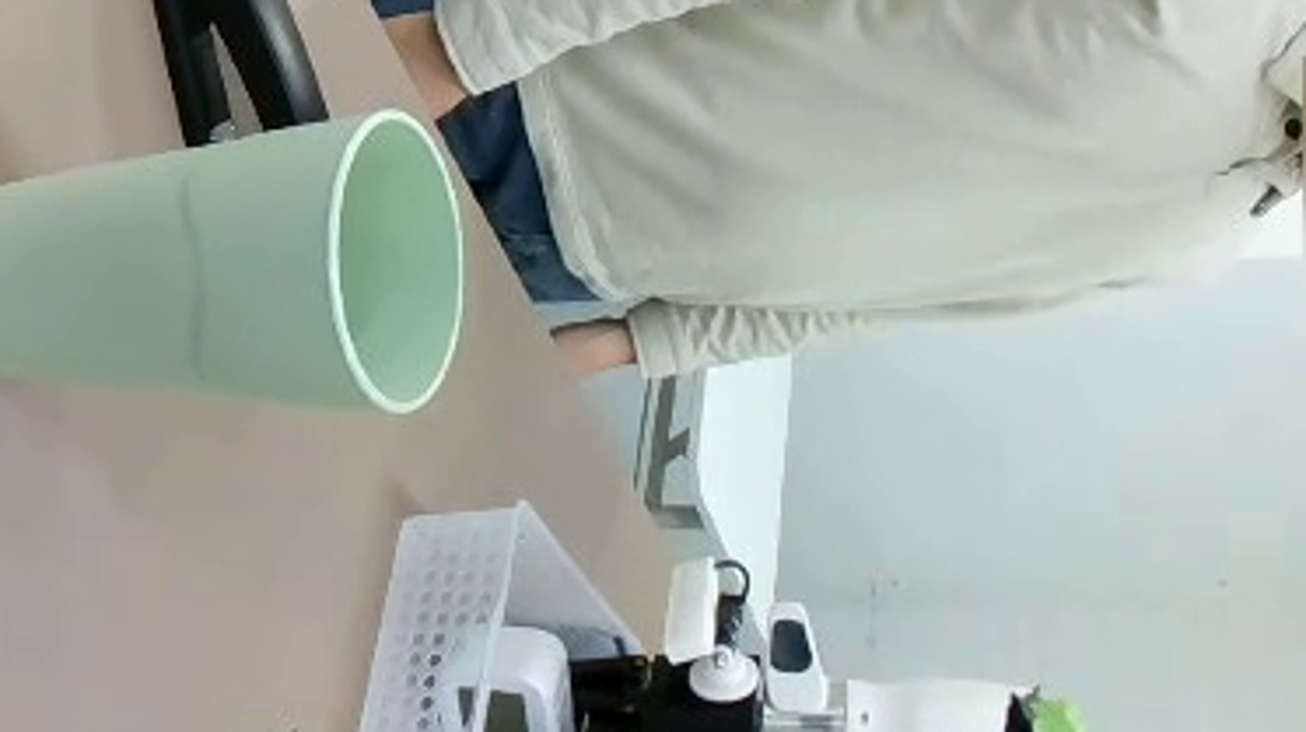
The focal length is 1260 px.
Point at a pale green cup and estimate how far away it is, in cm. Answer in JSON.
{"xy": [264, 264], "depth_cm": 32.7}
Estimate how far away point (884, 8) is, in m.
0.809
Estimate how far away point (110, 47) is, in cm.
46.4
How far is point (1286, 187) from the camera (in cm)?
83.9
